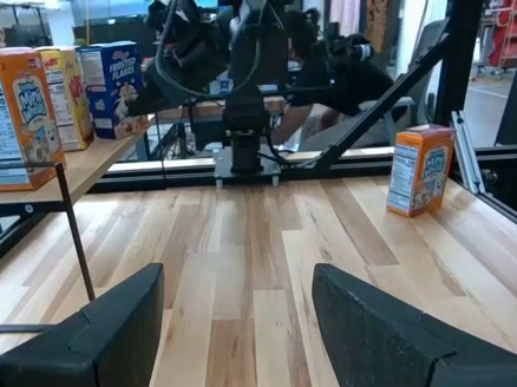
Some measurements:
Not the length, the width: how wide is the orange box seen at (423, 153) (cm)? About 7.6 cm.
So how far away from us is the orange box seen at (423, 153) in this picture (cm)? About 51.5 cm.
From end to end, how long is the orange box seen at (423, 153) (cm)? About 12.8 cm.
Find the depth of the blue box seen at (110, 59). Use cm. About 50.9 cm.
